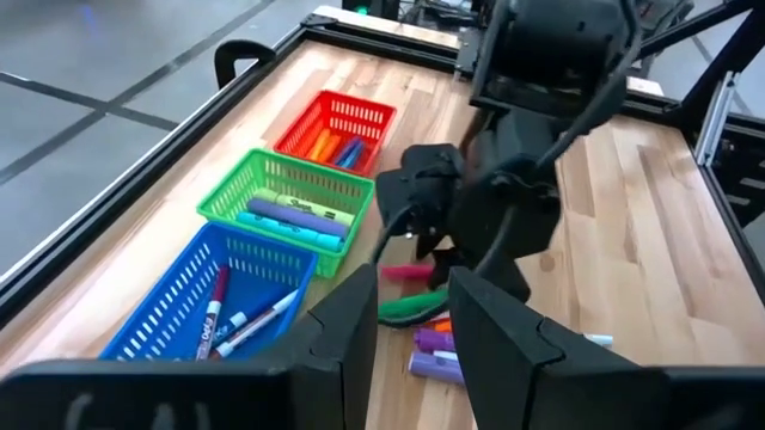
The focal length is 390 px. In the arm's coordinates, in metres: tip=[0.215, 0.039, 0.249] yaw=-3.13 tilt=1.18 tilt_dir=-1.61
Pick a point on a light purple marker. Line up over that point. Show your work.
Light purple marker: at (428, 366)
Going straight down, the gripper lands: below the picture
Error right in the picture: about 0.052 m
Error up in the picture: about 0.093 m
Picture right, in the arm's axes = (cos(yaw), sin(yaw)) = (cos(-3.13), sin(-3.13)) = (-1.000, -0.012)
Picture up, in the arm's axes = (-sin(yaw), cos(yaw)) = (0.012, -1.000)
Move = error right * picture right + error up * picture up = 0.052 * (-1.000, -0.012) + 0.093 * (0.012, -1.000) = (-0.051, -0.094) m
Goal = tip + move = (0.215, 0.039) + (-0.051, -0.094) = (0.164, -0.055) m
Length of the move = sqrt((-0.051)^2 + (-0.094)^2) = 0.107 m
Lined up before the move (within 0.02 m)? 0.107 >= 0.02, so no
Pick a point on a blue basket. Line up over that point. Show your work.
Blue basket: at (271, 264)
Going straight down, the gripper lands: below the picture
Error right in the picture: about -0.097 m
Error up in the picture: about 0.176 m
Picture right, in the arm's axes = (cos(yaw), sin(yaw)) = (cos(-3.13), sin(-3.13)) = (-1.000, -0.012)
Picture up, in the arm's axes = (-sin(yaw), cos(yaw)) = (0.012, -1.000)
Move = error right * picture right + error up * picture up = -0.097 * (-1.000, -0.012) + 0.176 * (0.012, -1.000) = (0.099, -0.175) m
Goal = tip + move = (0.215, 0.039) + (0.099, -0.175) = (0.314, -0.136) m
Length of the move = sqrt(0.099^2 + (-0.175)^2) = 0.201 m
Lined up before the move (within 0.02 m)? 0.201 >= 0.02, so no
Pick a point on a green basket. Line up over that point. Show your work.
Green basket: at (288, 174)
Going straight down, the gripper lands: below the picture
Error right in the picture: about -0.101 m
Error up in the picture: about 0.294 m
Picture right, in the arm's axes = (cos(yaw), sin(yaw)) = (cos(-3.13), sin(-3.13)) = (-1.000, -0.012)
Picture up, in the arm's axes = (-sin(yaw), cos(yaw)) = (0.012, -1.000)
Move = error right * picture right + error up * picture up = -0.101 * (-1.000, -0.012) + 0.294 * (0.012, -1.000) = (0.105, -0.293) m
Goal = tip + move = (0.215, 0.039) + (0.105, -0.293) = (0.320, -0.254) m
Length of the move = sqrt(0.105^2 + (-0.293)^2) = 0.311 m
Lined up before the move (within 0.02 m)? 0.311 >= 0.02, so no
